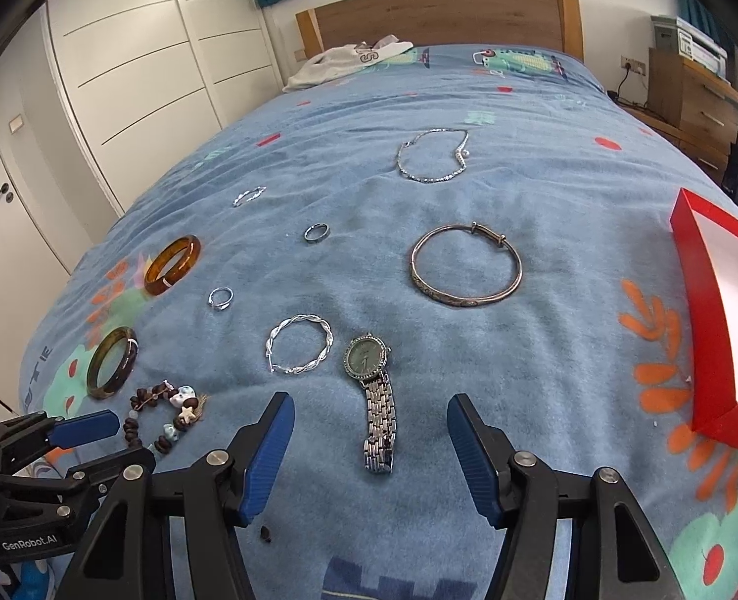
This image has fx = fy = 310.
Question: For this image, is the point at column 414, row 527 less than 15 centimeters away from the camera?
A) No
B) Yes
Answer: B

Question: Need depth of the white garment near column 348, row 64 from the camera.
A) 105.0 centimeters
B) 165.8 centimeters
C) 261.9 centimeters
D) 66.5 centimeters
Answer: A

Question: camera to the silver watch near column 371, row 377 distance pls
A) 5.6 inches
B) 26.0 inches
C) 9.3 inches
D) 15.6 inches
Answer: A

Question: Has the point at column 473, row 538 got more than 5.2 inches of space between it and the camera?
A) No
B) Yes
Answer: A

